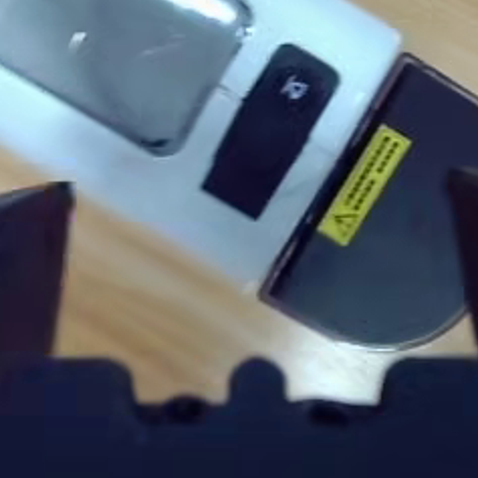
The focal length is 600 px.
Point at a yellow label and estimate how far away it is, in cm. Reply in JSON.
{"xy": [364, 188], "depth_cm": 21.9}
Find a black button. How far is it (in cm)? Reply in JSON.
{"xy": [269, 130], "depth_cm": 16.6}
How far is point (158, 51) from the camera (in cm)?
16.8
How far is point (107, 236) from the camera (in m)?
0.393
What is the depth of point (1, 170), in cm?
39.3
